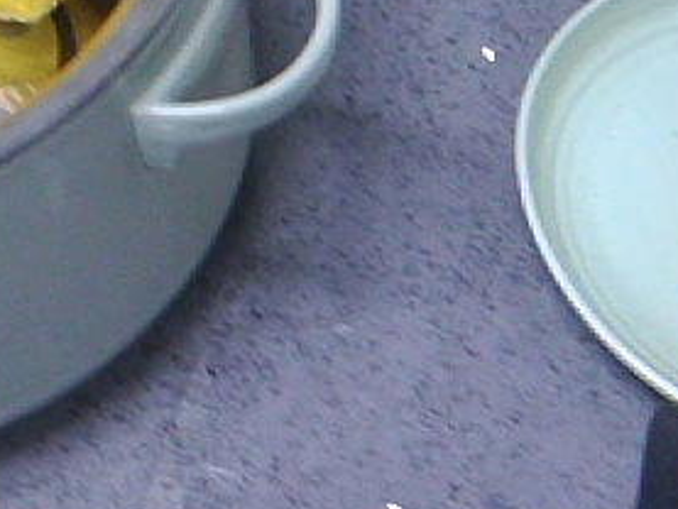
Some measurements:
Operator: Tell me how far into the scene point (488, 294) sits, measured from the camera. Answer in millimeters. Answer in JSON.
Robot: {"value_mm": 406}
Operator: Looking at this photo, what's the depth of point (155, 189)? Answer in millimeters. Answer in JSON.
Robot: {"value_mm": 319}
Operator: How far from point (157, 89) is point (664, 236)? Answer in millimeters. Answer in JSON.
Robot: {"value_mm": 198}
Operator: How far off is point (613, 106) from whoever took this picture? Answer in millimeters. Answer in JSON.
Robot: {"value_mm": 433}
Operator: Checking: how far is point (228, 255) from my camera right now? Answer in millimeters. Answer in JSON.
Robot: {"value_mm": 410}
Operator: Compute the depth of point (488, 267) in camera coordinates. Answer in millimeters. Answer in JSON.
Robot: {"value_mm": 411}
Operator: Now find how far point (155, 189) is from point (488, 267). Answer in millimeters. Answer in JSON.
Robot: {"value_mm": 136}
